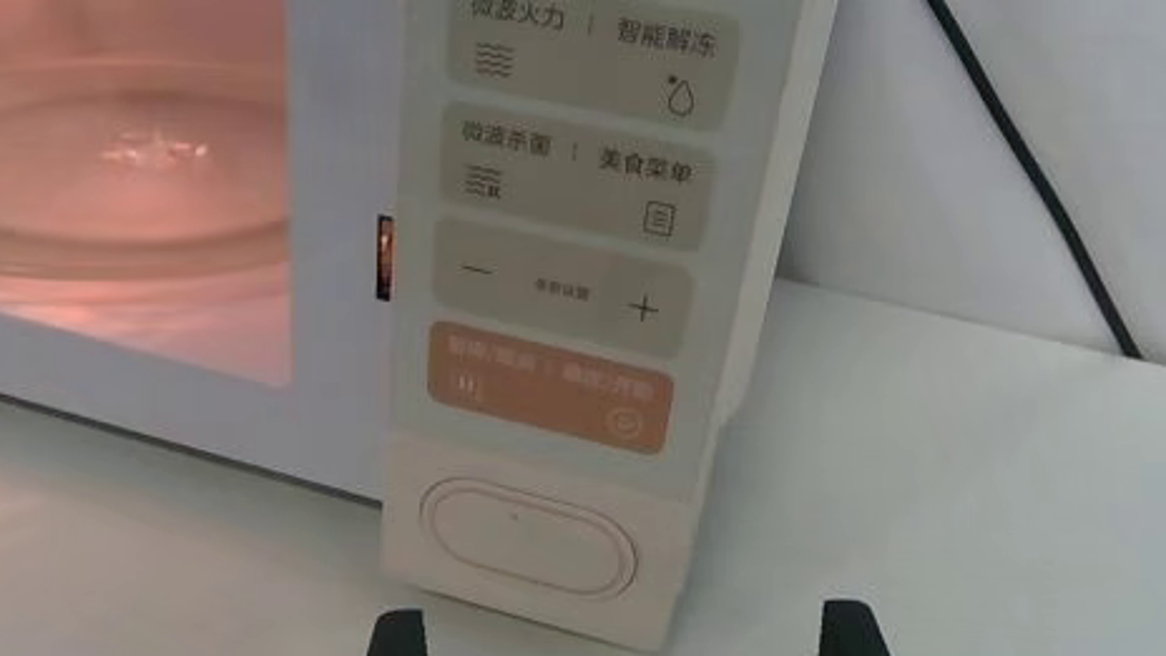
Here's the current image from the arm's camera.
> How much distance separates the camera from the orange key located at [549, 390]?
About 23.4 centimetres.
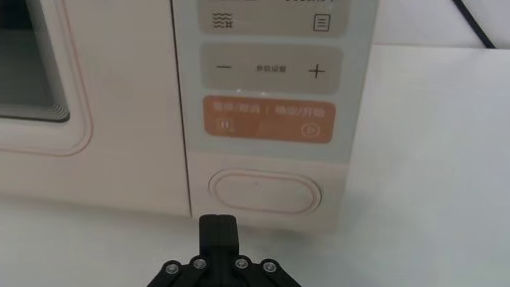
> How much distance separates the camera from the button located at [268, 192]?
About 20.5 centimetres.
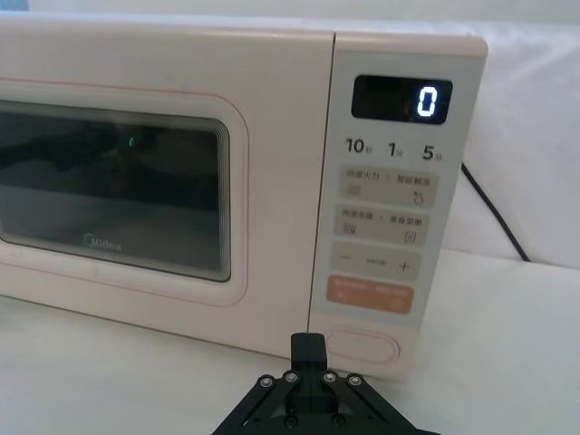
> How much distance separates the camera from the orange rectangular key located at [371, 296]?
About 25.1 centimetres.
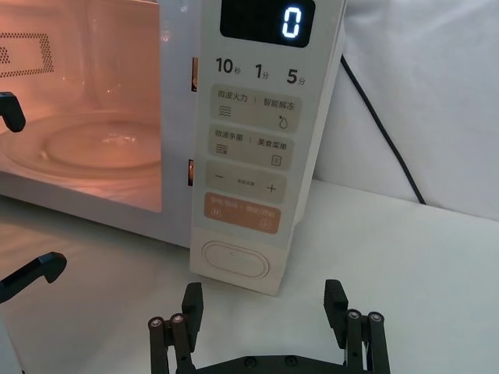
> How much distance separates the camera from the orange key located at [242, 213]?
About 23.3 centimetres.
